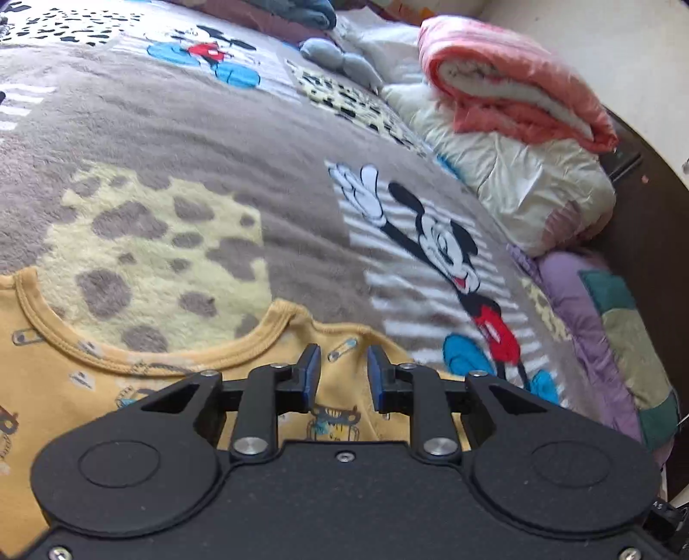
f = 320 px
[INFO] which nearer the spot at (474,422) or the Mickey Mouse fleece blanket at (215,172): the spot at (474,422)
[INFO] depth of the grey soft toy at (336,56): 72.4 cm
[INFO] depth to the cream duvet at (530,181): 57.7 cm
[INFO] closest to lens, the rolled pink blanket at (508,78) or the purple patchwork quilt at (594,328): the purple patchwork quilt
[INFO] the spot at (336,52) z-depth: 72.2 cm
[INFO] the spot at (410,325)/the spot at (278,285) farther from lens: the spot at (410,325)
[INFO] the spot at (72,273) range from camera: 11.7 cm
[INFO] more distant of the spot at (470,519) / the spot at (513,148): the spot at (513,148)
